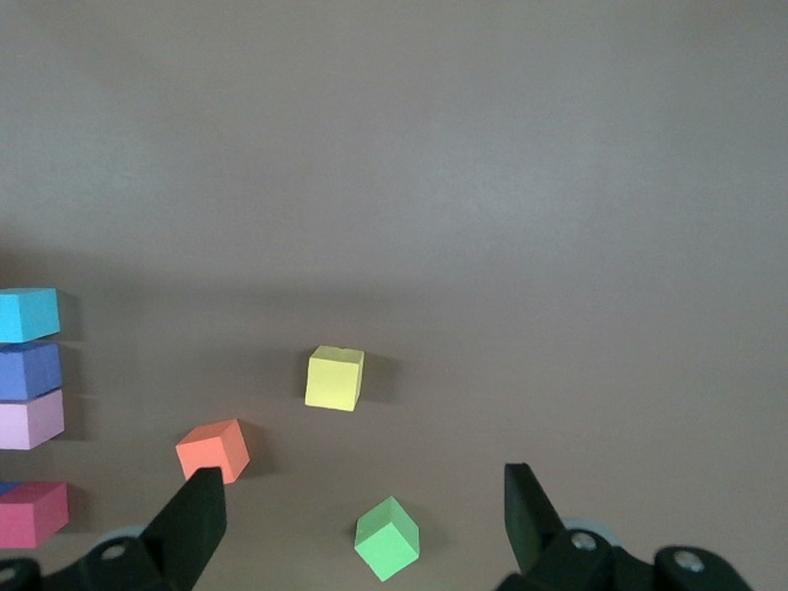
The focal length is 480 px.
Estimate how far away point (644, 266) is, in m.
0.586
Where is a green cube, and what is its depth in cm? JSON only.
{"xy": [385, 538], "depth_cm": 59.4}
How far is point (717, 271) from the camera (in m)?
0.583
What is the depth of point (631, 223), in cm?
57.9
